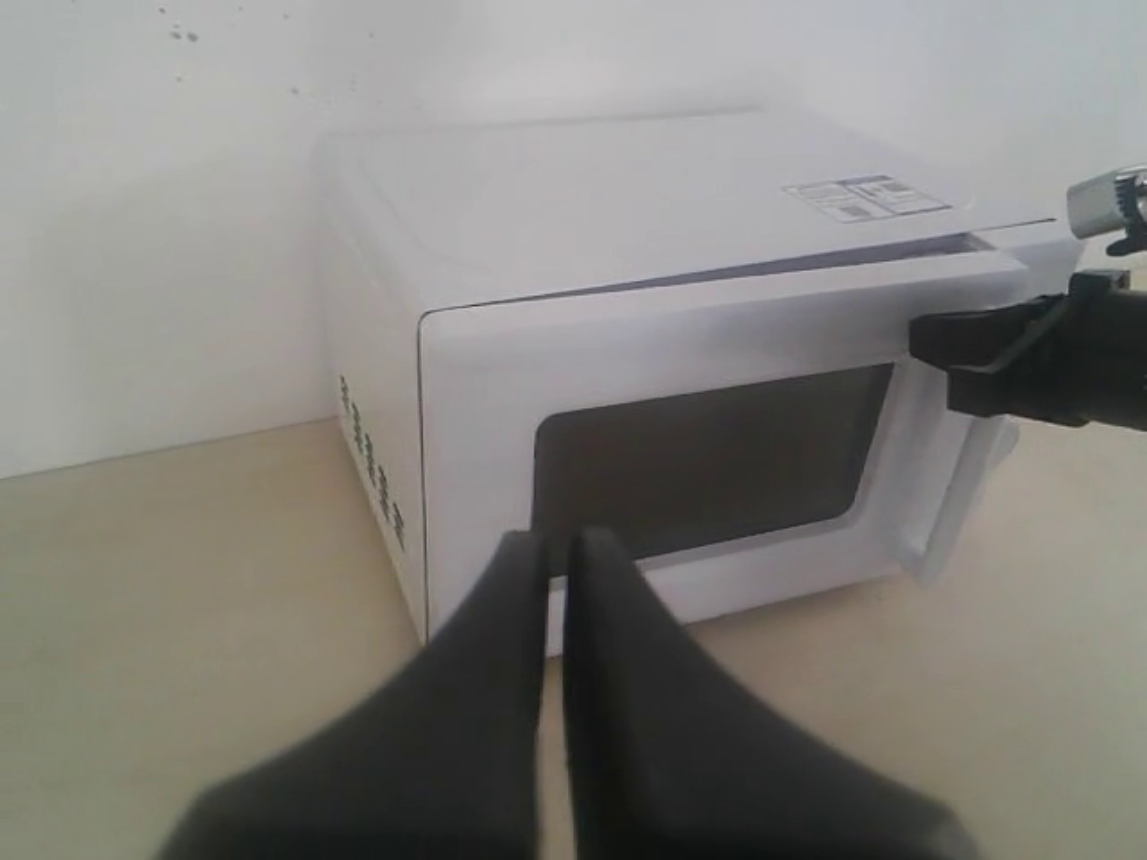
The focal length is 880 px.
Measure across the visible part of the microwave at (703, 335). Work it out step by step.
Real size ~ 38.1 cm
Edge pixels: (689, 117), (722, 614)
Size in pixels = sqrt((722 - 689)**2 + (614 - 117)**2) = 498 px
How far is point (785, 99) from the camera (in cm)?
76.7
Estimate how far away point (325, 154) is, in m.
0.597
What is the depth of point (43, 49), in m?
0.529
